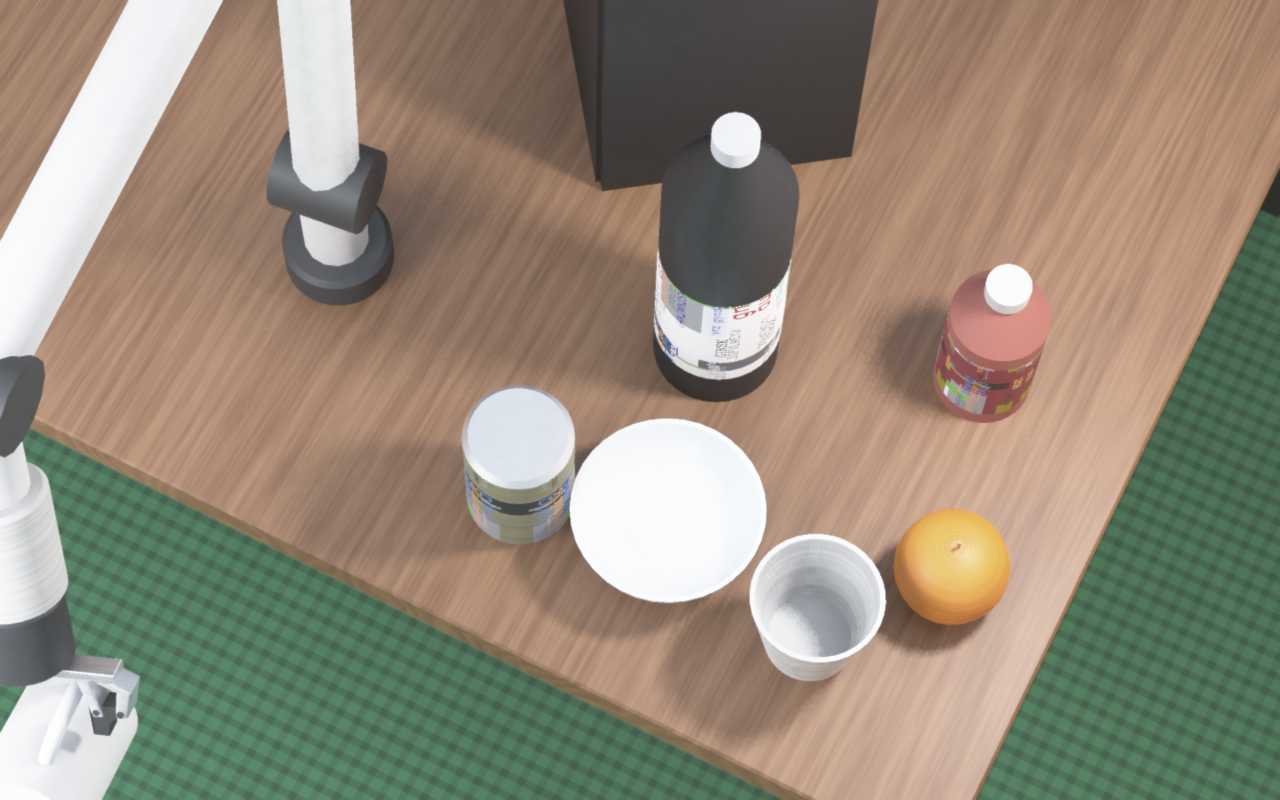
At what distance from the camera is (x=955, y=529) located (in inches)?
80.88

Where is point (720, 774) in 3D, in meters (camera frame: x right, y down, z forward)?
(0.070, 0.327, 2.708)

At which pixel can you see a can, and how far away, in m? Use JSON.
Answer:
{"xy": [519, 464], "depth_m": 2.024}

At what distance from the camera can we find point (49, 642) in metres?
1.803

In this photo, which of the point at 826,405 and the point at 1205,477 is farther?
the point at 1205,477

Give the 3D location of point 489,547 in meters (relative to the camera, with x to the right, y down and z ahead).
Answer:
(-0.103, 0.101, 2.118)

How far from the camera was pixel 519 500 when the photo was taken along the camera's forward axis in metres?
2.039

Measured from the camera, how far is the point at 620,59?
205.7 cm

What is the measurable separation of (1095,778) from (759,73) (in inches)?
34.61

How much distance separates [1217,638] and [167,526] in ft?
3.100

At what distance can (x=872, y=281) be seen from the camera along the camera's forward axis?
220.4 centimetres

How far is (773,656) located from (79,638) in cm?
90.6

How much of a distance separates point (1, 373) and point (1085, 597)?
52.41 inches

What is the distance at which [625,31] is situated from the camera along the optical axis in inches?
79.71

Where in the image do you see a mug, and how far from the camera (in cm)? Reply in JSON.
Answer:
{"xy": [59, 746], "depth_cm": 183.5}

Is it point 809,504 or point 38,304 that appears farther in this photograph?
point 809,504

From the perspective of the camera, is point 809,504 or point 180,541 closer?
point 809,504

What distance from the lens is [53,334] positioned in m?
2.175

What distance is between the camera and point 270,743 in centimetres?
271.1
